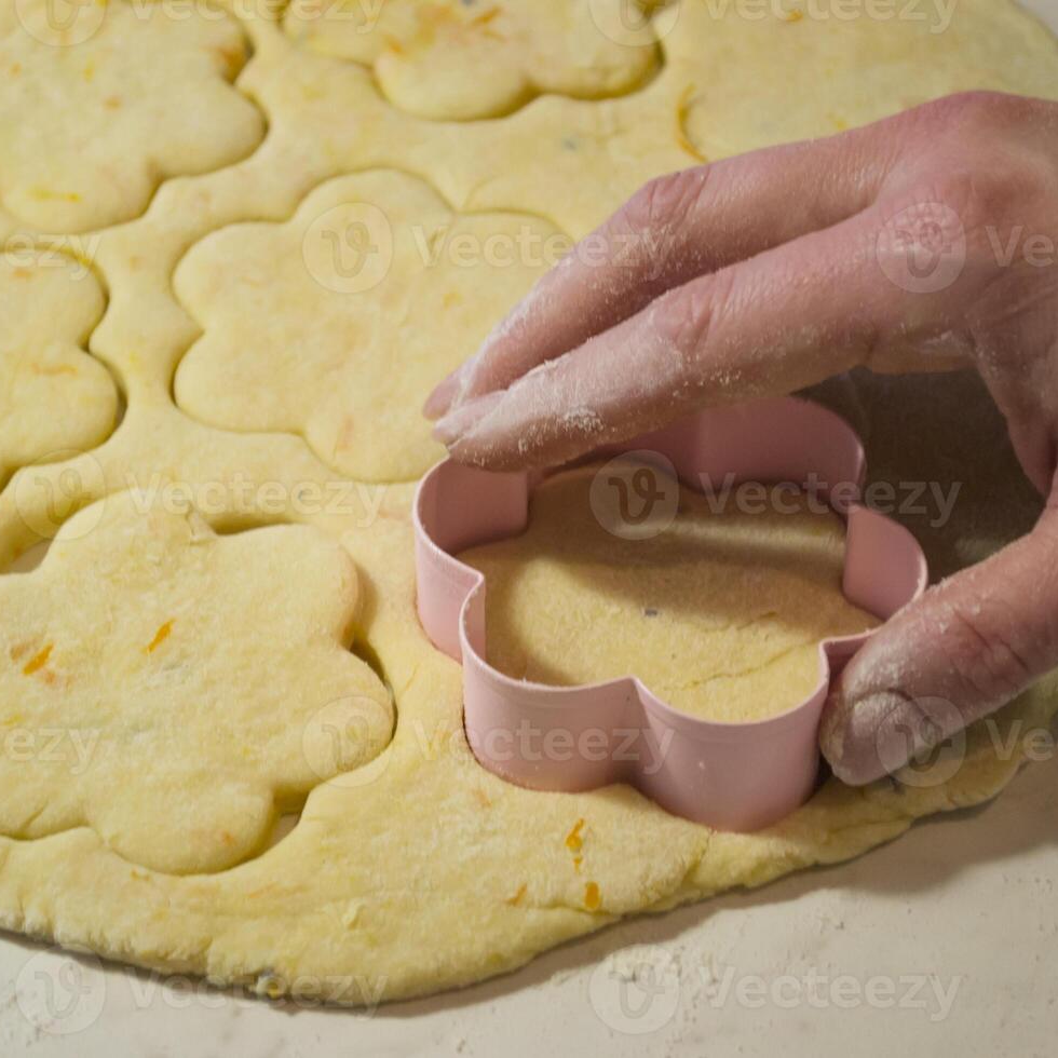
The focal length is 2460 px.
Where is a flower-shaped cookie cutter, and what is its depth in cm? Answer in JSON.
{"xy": [627, 708], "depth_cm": 35.4}
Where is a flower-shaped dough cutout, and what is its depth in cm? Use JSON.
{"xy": [156, 687], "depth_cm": 37.4}
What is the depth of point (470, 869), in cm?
35.2
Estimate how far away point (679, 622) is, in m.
0.38
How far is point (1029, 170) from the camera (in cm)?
35.2
